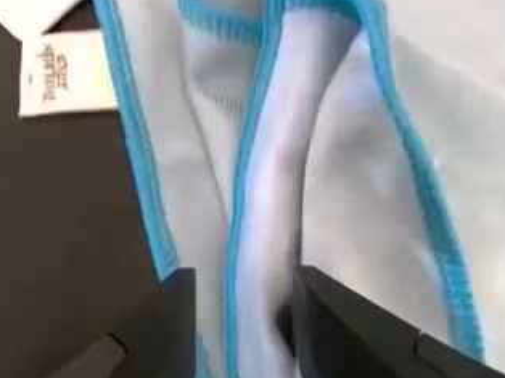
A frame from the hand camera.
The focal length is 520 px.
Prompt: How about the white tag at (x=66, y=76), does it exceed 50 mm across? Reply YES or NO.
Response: NO

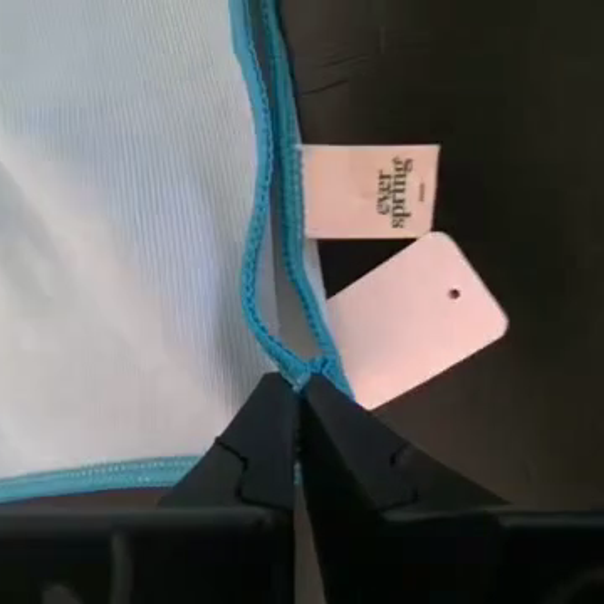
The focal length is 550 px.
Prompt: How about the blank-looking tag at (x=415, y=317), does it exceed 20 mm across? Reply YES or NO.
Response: YES

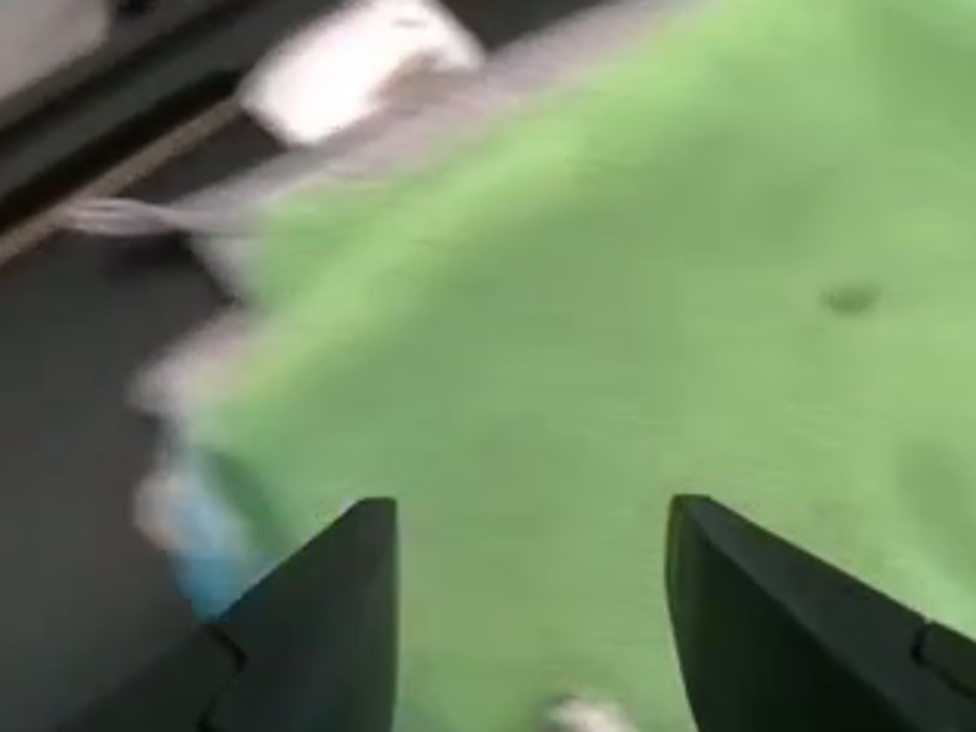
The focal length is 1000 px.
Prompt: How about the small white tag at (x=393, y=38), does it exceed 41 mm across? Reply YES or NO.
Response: NO

